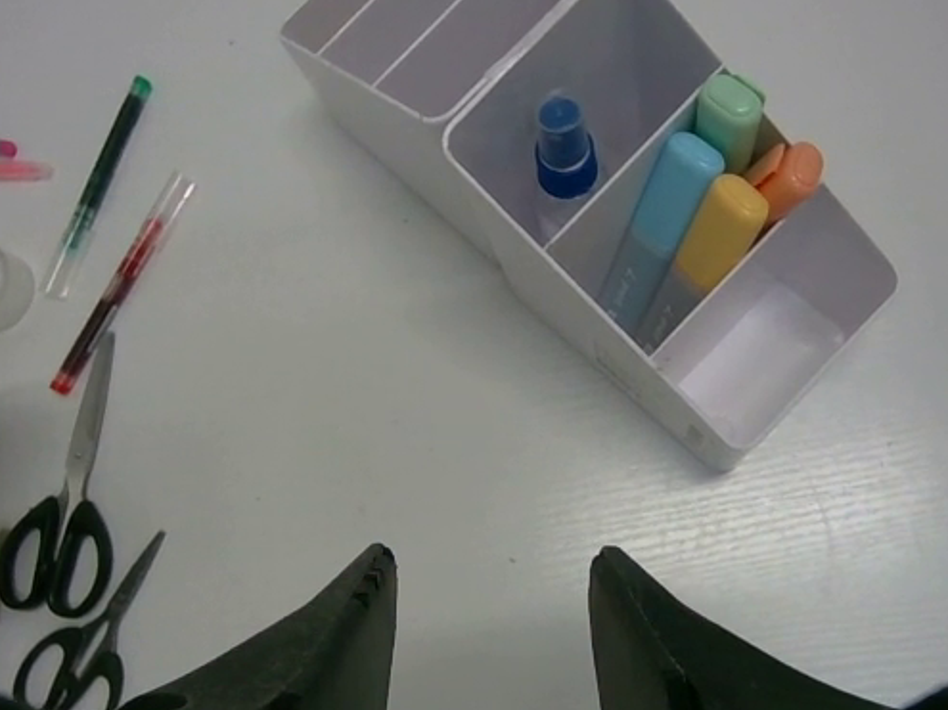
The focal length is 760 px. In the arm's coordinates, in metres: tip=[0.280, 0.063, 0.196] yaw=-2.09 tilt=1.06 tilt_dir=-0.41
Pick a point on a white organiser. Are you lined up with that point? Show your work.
White organiser: at (435, 71)
Going straight down, the gripper lands at: (584, 588)
Error right in the image ≈ -0.045 m
Error up in the image ≈ 0.202 m
Image right, in the arm's axes = (cos(yaw), sin(yaw)) = (cos(-2.09), sin(-2.09)) = (-0.496, -0.868)
Image up, in the arm's axes = (-sin(yaw), cos(yaw)) = (0.868, -0.496)
Move = error right · image right + error up · image up = -0.045 · (-0.496, -0.868) + 0.202 · (0.868, -0.496) = (0.198, -0.061) m
Goal = tip + move = (0.280, 0.063) + (0.198, -0.061) = (0.478, 0.002) m
Distance to move = √(0.198² + (-0.061)²) = 0.207 m
Lined up (within 0.02 m)? 0.207 ≥ 0.02, so no
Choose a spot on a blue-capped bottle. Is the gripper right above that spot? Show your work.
Blue-capped bottle: at (565, 161)
Going straight down, the gripper lands at: (584, 588)
Error right in the image ≈ 0.008 m (measured parallel to the ground, though from here the point appears left of the landing spot)
Error up in the image ≈ 0.147 m
Image right, in the arm's axes = (cos(yaw), sin(yaw)) = (cos(-2.09), sin(-2.09)) = (-0.496, -0.868)
Image up, in the arm's axes = (-sin(yaw), cos(yaw)) = (0.868, -0.496)
Move = error right · image right + error up · image up = 0.008 · (-0.496, -0.868) + 0.147 · (0.868, -0.496) = (0.124, -0.080) m
Goal = tip + move = (0.280, 0.063) + (0.124, -0.080) = (0.404, -0.017) m
Distance to move = √(0.124² + (-0.080)²) = 0.148 m
Lined up (within 0.02 m)? 0.148 ≥ 0.02, so no
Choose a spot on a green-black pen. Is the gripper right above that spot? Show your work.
Green-black pen: at (77, 234)
Going straight down, the gripper lands at: (584, 588)
Error right in the image ≈ -0.287 m
Error up in the image ≈ 0.204 m
Image right, in the arm's axes = (cos(yaw), sin(yaw)) = (cos(-2.09), sin(-2.09)) = (-0.496, -0.868)
Image up, in the arm's axes = (-sin(yaw), cos(yaw)) = (0.868, -0.496)
Move = error right · image right + error up · image up = -0.287 · (-0.496, -0.868) + 0.204 · (0.868, -0.496) = (0.319, 0.148) m
Goal = tip + move = (0.280, 0.063) + (0.319, 0.148) = (0.599, 0.211) m
Distance to move = √(0.319² + 0.148²) = 0.352 m
Lined up (within 0.02 m)? 0.352 ≥ 0.02, so no
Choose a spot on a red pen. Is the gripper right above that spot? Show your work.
Red pen: at (154, 234)
Going straight down, the gripper lands at: (584, 588)
Error right in the image ≈ -0.237 m
Error up in the image ≈ 0.200 m
Image right, in the arm's axes = (cos(yaw), sin(yaw)) = (cos(-2.09), sin(-2.09)) = (-0.496, -0.868)
Image up, in the arm's axes = (-sin(yaw), cos(yaw)) = (0.868, -0.496)
Move = error right · image right + error up · image up = -0.237 · (-0.496, -0.868) + 0.200 · (0.868, -0.496) = (0.291, 0.107) m
Goal = tip + move = (0.280, 0.063) + (0.291, 0.107) = (0.571, 0.170) m
Distance to move = √(0.291² + 0.107²) = 0.310 m
Lined up (within 0.02 m)? 0.310 ≥ 0.02, so no
